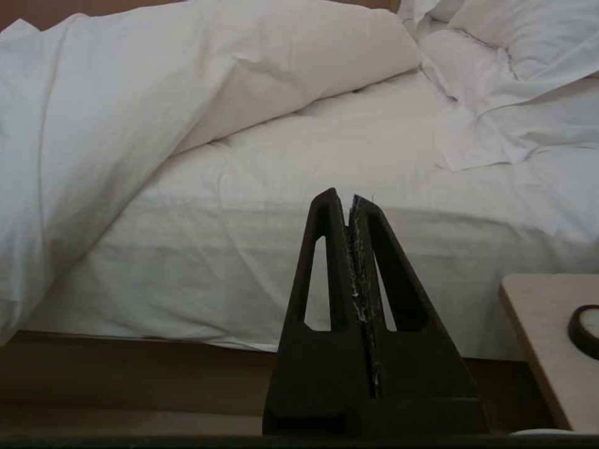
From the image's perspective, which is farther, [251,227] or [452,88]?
[452,88]

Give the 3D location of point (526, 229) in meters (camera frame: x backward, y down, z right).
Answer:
(-0.463, 0.006, 0.269)

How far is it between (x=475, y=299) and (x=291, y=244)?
0.248 meters

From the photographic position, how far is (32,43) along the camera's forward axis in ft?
1.942

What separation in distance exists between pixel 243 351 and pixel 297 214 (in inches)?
11.20

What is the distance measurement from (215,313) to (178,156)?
0.724ft

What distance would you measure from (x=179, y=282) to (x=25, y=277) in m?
0.174

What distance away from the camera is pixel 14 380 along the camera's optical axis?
0.800 meters

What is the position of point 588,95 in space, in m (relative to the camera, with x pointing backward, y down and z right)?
(-0.518, -0.172, 0.385)

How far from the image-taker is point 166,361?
70.9 cm

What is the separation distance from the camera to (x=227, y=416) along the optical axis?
30.29 inches

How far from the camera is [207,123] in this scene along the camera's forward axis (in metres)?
0.568

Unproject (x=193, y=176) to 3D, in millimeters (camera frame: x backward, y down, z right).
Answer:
(-536, -63, -140)

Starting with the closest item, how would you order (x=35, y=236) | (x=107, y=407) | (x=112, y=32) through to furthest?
(x=35, y=236) → (x=112, y=32) → (x=107, y=407)

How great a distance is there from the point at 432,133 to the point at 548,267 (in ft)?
0.812

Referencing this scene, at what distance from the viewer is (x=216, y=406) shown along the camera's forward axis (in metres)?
0.763

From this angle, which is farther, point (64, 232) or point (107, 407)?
point (107, 407)

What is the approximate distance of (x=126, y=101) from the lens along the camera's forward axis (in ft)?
1.685

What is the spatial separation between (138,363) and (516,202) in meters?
0.660

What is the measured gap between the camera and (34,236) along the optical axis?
0.473 m

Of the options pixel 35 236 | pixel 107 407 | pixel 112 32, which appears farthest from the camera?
pixel 107 407

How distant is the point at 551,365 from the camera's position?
33.5cm

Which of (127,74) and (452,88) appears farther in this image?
(452,88)
